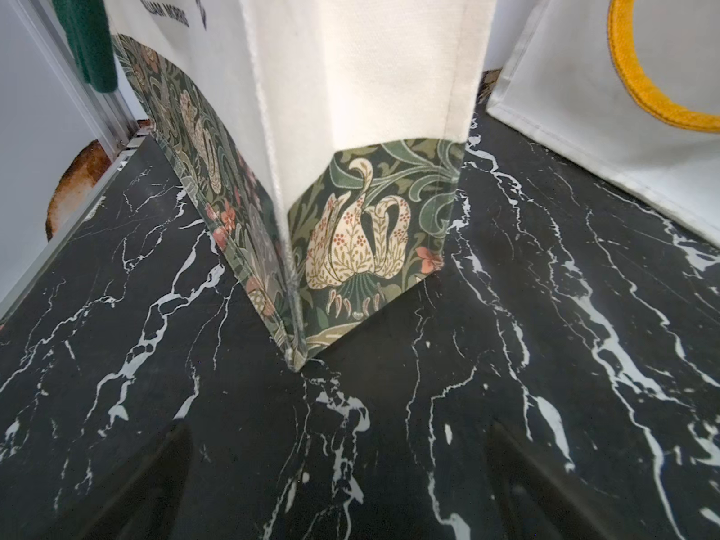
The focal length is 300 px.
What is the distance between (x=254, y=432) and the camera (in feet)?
0.505

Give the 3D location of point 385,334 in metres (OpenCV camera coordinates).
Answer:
(0.015, 0.037, 0.188)

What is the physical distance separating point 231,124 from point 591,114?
311mm

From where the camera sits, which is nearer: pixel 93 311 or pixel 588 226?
pixel 93 311

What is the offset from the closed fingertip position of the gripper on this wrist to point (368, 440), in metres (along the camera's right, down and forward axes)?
(0.010, 0.031, 0.057)

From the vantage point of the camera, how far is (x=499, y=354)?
0.595ft

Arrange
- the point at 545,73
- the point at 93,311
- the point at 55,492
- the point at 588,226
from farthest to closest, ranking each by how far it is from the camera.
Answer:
the point at 545,73
the point at 588,226
the point at 93,311
the point at 55,492

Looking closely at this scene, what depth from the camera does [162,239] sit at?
0.237 metres

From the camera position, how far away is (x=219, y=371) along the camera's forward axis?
6.80 inches

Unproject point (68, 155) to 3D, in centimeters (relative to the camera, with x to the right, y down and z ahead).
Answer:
(-33.8, -12.4, 32.4)

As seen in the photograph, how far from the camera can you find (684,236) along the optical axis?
0.238 m

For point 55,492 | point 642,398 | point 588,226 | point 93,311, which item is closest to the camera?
point 55,492

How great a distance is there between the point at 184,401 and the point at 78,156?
0.351 m

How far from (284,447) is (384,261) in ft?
0.340

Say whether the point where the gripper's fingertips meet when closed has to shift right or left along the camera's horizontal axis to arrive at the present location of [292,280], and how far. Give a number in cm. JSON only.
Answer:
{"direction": "left", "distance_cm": 2.3}

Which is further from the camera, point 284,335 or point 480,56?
point 284,335

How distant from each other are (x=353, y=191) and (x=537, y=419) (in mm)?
141

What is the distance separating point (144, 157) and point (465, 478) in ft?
1.266

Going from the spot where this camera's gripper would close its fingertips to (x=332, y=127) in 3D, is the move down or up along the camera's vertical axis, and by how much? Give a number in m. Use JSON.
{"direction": "up", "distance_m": 0.096}

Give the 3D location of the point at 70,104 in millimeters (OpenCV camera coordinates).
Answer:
(-339, -182, 327)

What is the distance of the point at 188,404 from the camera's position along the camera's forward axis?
0.161 meters

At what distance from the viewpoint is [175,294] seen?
205mm

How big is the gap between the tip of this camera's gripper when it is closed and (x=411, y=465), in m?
0.071

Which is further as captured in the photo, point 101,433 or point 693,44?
point 693,44

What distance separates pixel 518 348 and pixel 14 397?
29.2 centimetres

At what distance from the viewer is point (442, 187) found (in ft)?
0.528

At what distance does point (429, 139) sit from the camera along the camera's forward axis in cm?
13.7
